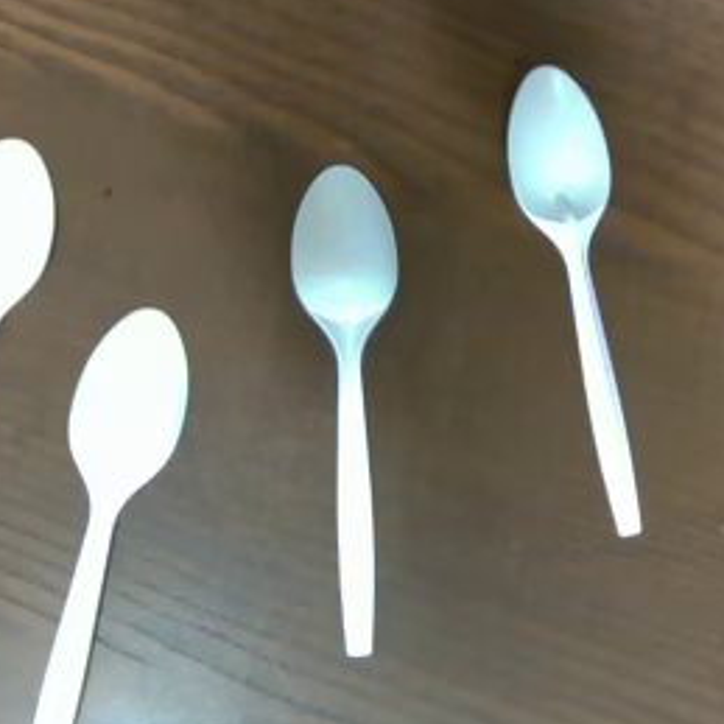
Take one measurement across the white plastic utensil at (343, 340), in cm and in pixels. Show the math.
Actual size ≈ 15.6 cm
Endpoints: (343, 166), (343, 616)
Apparent size = 616 - 166 = 450 px
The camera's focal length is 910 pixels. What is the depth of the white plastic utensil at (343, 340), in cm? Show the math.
Distance from the camera = focal length × actual size / apparent size = 910 × 15.6 / 450 = 31.5 cm
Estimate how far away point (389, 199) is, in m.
0.33
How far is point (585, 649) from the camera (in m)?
0.31
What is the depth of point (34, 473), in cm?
30.2
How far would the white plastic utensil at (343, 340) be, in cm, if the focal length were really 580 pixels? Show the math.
Distance from the camera = focal length × actual size / apparent size = 580 × 15.6 / 450 = 20.1 cm
